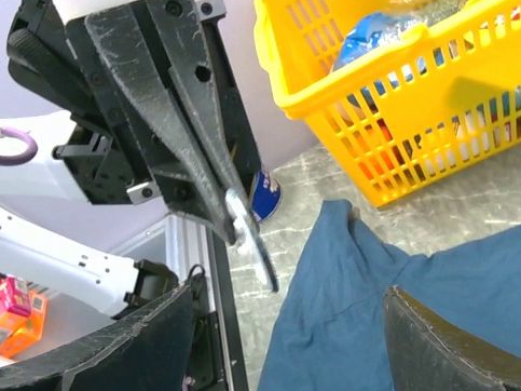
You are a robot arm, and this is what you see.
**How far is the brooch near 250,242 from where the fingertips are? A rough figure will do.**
About 3 cm.

